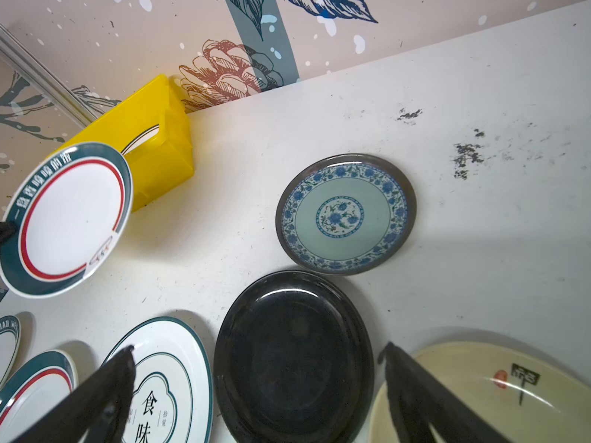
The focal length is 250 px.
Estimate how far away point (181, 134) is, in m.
0.480
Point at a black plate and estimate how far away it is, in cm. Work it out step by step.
Location: (293, 367)
Opposite edges: (214, 356), (372, 356)
Apparent size = 372 - 214 = 158 px
Physical size ~ 14.9 cm
Depth = focal length * physical size / apparent size = 250 * 14.9 / 158 = 23.6 cm
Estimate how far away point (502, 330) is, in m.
0.189
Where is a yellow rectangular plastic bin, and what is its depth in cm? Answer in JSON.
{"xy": [156, 152], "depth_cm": 41.1}
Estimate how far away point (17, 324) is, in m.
0.443
